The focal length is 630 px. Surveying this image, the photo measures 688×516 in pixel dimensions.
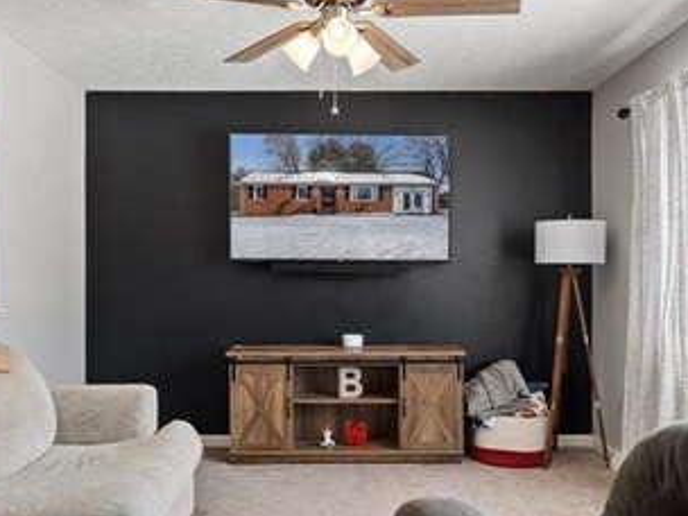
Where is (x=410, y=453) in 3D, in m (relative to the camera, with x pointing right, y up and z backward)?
(0.43, -1.26, -4.02)

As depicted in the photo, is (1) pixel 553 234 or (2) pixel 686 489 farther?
(1) pixel 553 234

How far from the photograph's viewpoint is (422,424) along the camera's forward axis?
4.05m

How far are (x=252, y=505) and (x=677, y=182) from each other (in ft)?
8.95

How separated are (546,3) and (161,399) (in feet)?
11.4

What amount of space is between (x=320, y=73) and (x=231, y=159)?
33.3 inches

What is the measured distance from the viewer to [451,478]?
3.75 m

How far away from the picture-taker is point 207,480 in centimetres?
366

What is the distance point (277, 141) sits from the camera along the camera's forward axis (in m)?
4.40

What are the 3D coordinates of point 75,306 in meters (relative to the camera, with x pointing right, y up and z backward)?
(-1.86, -0.34, -4.34)

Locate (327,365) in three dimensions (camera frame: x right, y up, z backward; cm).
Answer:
(-12, -74, -427)

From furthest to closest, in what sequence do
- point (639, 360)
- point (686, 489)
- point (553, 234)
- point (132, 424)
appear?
point (553, 234)
point (639, 360)
point (132, 424)
point (686, 489)

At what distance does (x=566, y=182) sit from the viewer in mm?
4575

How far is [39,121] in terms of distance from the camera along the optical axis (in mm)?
3830

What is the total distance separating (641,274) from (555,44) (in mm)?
1391

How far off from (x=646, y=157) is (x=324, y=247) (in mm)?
2050

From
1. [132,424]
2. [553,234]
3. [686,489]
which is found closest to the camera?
[686,489]

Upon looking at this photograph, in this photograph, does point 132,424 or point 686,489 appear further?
point 132,424

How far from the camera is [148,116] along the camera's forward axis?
14.9 ft

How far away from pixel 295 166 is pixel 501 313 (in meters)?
1.80

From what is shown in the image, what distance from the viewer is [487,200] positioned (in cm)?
457

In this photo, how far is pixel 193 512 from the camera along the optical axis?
311 cm

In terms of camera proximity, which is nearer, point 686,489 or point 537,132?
point 686,489
